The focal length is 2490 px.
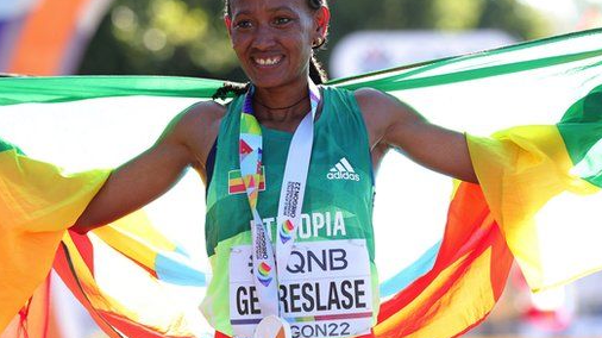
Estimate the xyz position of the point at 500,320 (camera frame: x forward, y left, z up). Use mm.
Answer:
(38516, -3075, -2340)

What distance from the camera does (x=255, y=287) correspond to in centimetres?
728

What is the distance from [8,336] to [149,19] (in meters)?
41.2

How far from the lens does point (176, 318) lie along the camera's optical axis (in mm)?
9313

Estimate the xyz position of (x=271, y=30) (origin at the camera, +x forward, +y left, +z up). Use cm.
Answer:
(732, 9, 41)

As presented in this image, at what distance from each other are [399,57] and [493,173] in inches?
416

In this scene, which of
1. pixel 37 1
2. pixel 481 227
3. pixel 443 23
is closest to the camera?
pixel 481 227

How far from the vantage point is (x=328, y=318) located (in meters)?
7.23

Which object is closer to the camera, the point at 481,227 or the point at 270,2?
the point at 270,2

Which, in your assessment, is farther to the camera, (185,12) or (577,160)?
(185,12)

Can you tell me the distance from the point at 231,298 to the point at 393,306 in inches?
74.0

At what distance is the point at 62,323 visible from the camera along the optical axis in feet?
63.5

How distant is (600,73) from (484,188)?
1.08 m

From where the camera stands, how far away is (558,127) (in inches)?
327

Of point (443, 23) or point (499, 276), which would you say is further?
point (443, 23)

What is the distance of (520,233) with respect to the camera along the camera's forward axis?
27.0 ft

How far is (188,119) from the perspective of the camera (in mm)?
7757

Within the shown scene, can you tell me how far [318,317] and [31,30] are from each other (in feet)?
45.3

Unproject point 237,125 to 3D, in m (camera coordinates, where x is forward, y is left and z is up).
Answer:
(7.52, 0.19, 0.13)

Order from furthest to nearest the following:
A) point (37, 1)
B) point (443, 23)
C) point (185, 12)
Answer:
point (443, 23)
point (185, 12)
point (37, 1)

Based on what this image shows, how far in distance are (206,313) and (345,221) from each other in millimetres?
543

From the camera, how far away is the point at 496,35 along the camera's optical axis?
18876 millimetres

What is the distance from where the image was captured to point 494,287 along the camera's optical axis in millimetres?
9110
